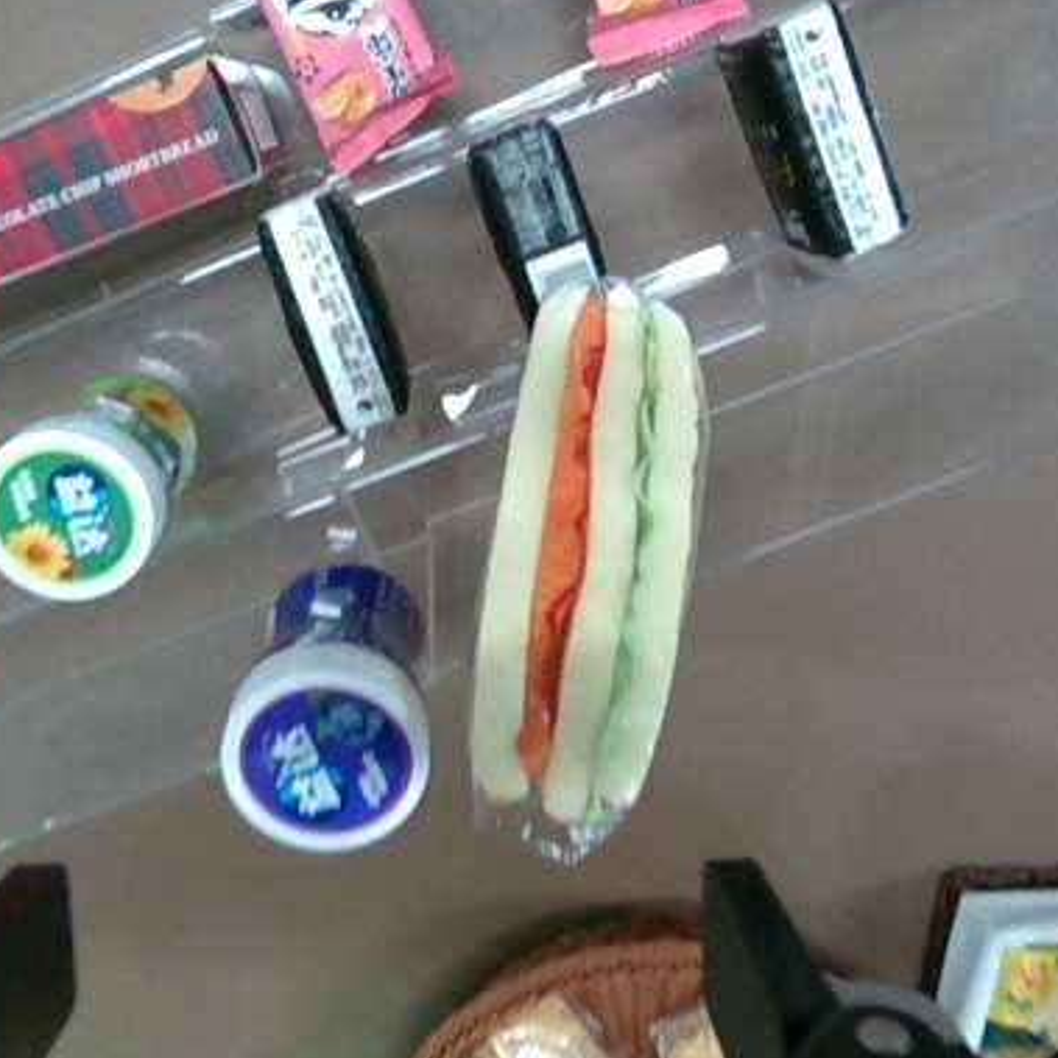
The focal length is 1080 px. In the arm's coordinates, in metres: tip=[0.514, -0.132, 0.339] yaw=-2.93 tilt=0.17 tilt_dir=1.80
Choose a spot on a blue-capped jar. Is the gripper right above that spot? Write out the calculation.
Blue-capped jar: at (325, 738)
Going straight down, the gripper lands at: (441, 394)
Gap right in the image ≈ -0.027 m
Gap up in the image ≈ -0.044 m
Image right, in the arm's axes = (cos(yaw), sin(yaw)) = (cos(-2.93), sin(-2.93)) = (-0.978, -0.210)
Image up, in the arm's axes = (-sin(yaw), cos(yaw)) = (0.210, -0.978)
Move = gap right * image right + gap up * image up = -0.027 * (-0.978, -0.210) + (-0.044) * (0.210, -0.978) = (0.017, 0.049) m
Target = tip + move = (0.514, -0.132) + (0.017, 0.049) = (0.531, -0.083) m
Distance to move = sqrt(0.017^2 + 0.049^2) = 0.052 m
Lined up (within 0.02 m)? 0.052 >= 0.02, so no
